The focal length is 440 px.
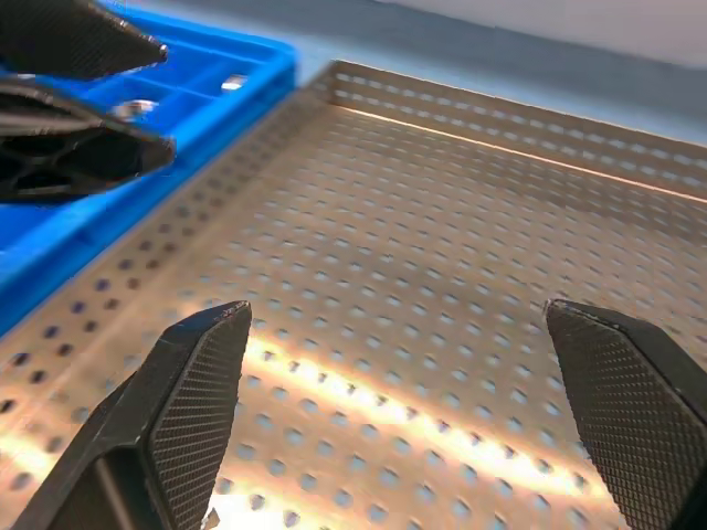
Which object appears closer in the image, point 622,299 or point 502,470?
point 502,470

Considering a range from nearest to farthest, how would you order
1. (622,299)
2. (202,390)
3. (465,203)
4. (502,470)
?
(202,390)
(502,470)
(622,299)
(465,203)

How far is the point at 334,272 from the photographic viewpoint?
27.1 cm

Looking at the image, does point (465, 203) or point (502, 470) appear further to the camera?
point (465, 203)

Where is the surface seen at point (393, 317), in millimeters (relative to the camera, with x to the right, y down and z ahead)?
(26, 30, 250)

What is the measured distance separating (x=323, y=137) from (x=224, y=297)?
0.181m

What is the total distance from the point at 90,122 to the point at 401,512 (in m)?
0.181

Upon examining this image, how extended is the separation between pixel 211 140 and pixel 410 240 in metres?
0.146

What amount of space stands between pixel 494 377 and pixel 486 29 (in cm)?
48.9

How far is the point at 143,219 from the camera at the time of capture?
244 mm

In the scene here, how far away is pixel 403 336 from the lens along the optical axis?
242mm

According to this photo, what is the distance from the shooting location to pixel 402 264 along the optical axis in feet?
0.913

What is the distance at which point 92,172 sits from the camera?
110 mm

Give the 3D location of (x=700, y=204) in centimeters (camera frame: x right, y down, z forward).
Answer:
(27.7, -4.6, 33.7)

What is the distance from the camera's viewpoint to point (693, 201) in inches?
13.36

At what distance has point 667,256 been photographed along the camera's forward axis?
0.295 metres

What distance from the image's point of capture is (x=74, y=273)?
0.695 feet

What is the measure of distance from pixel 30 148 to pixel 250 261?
0.571 feet

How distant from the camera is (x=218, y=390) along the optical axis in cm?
8.2

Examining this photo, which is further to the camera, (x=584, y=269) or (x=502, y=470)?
(x=584, y=269)

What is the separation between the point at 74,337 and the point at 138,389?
18.1 centimetres

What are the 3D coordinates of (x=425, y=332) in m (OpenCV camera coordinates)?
(0.044, 0.038, 0.244)

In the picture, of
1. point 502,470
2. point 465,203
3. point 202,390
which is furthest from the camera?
point 465,203
